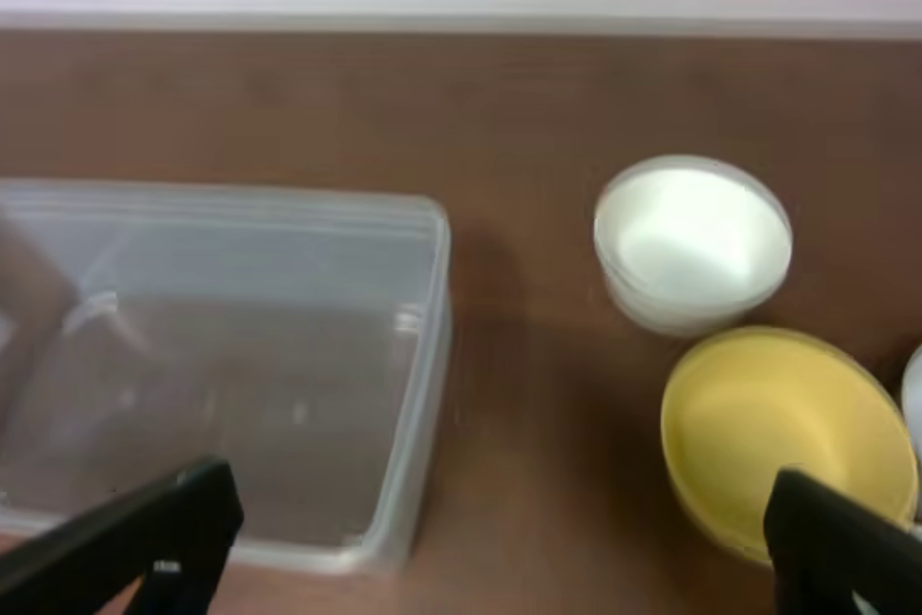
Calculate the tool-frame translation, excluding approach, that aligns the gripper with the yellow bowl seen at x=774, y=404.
The alignment correction needed for the yellow bowl seen at x=774, y=404 in the gripper frame is 16.4 cm to the right and 11.7 cm down.
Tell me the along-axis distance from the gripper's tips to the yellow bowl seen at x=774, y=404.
Along the gripper's pointing direction, the yellow bowl lies ahead of the fingertips by 20.1 cm.
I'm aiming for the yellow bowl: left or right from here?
Relative to the gripper, the yellow bowl is on the right.
